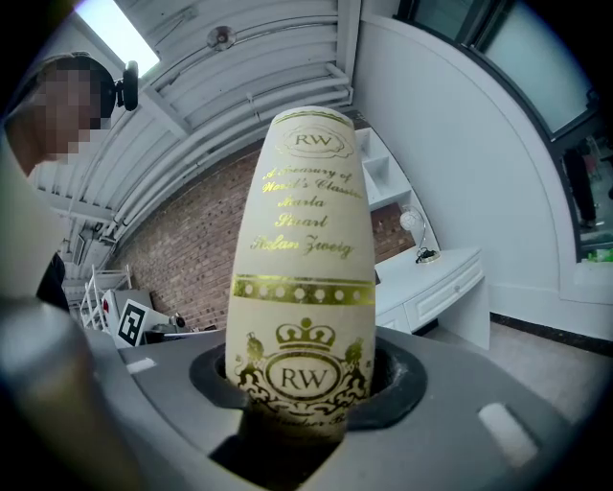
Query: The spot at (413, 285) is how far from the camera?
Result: 60.2 cm
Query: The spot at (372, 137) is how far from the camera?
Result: 103.4 cm
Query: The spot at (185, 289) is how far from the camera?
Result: 134.2 cm
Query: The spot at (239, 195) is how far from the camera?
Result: 137.1 cm
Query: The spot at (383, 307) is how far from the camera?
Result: 54.7 cm
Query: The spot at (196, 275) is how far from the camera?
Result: 134.0 cm
